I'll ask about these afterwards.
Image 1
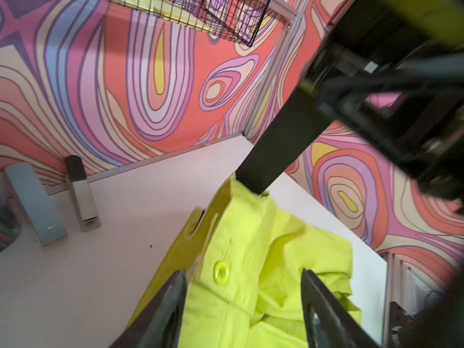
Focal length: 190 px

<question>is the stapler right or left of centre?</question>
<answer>left</answer>
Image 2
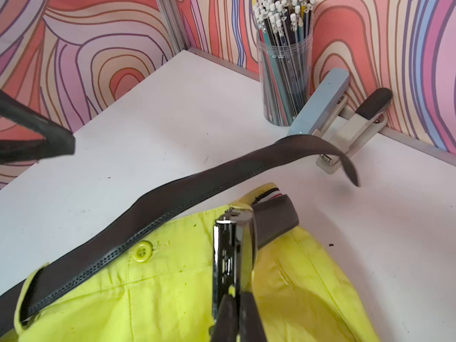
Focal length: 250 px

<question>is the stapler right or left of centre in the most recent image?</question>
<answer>right</answer>
